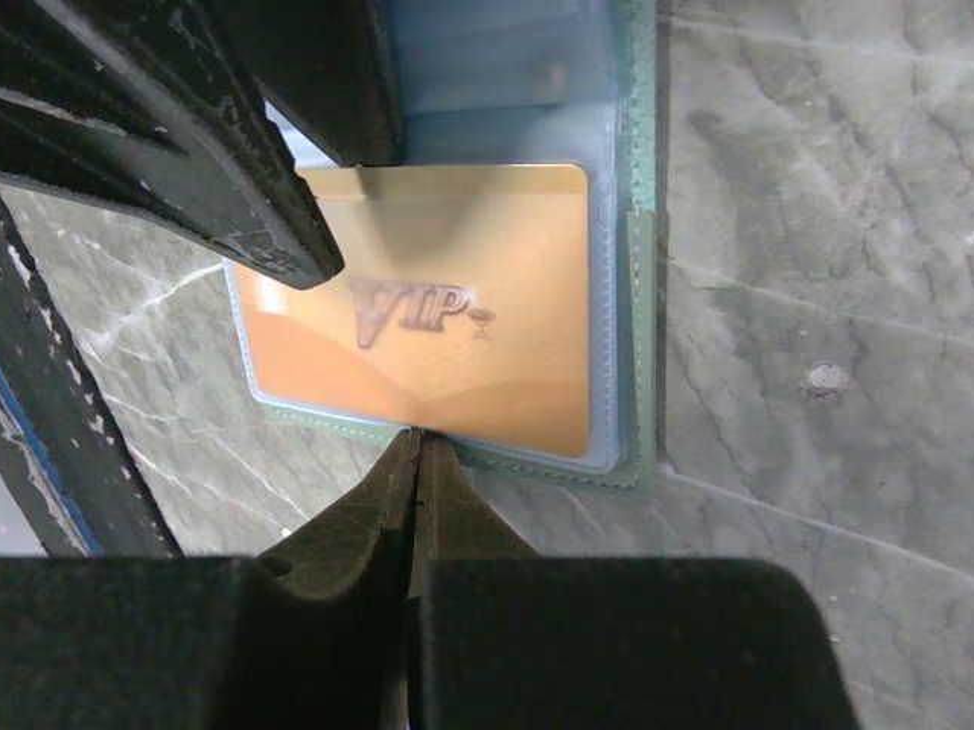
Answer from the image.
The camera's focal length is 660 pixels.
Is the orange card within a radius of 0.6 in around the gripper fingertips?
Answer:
No.
